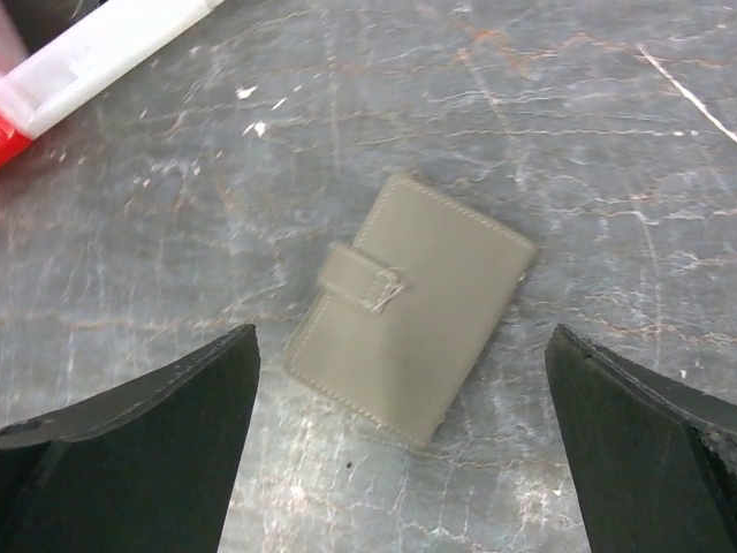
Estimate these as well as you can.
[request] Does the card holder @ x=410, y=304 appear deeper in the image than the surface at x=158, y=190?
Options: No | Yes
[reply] No
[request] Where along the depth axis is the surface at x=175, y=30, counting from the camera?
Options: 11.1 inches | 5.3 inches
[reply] 11.1 inches
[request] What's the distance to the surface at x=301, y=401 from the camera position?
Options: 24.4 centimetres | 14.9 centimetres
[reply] 24.4 centimetres
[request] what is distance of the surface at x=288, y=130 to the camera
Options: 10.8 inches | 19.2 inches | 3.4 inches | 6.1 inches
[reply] 10.8 inches
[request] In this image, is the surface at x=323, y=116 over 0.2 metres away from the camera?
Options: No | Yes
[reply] Yes
